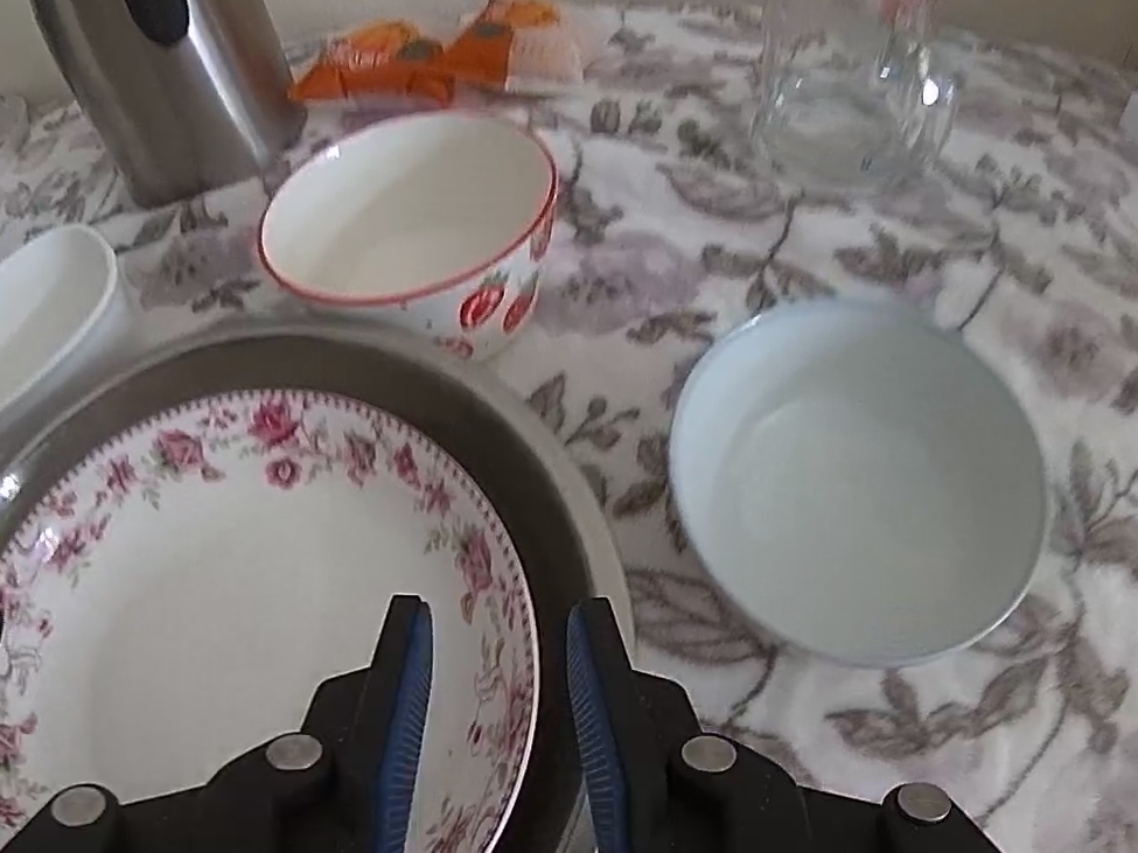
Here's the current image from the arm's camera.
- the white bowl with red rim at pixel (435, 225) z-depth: 319 mm
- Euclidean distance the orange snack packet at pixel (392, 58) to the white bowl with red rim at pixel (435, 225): 137 mm
